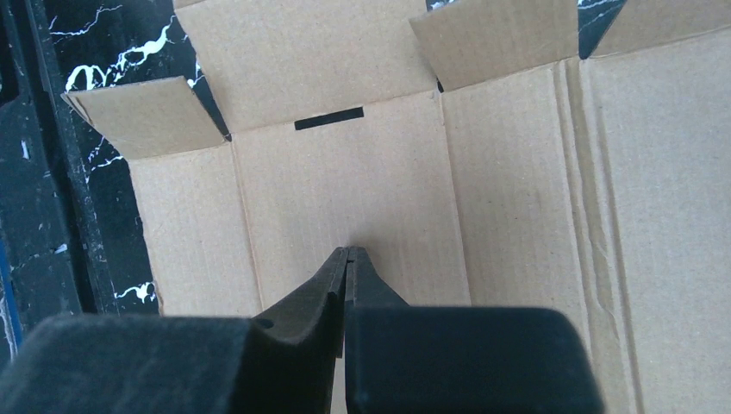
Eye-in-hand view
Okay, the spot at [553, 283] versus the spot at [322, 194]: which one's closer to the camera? I'd say the spot at [553, 283].
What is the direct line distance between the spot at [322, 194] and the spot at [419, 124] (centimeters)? Somewhere around 5.0 centimetres.
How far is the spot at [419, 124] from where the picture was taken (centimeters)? Somewhere near 14.7 centimetres.
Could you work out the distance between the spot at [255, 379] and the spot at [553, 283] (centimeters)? About 12.6 centimetres.
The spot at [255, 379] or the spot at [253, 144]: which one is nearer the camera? That's the spot at [255, 379].
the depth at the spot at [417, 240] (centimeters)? Somewhere near 15.1 centimetres.
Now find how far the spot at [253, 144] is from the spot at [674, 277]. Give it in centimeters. Somewhere around 16.9 centimetres.
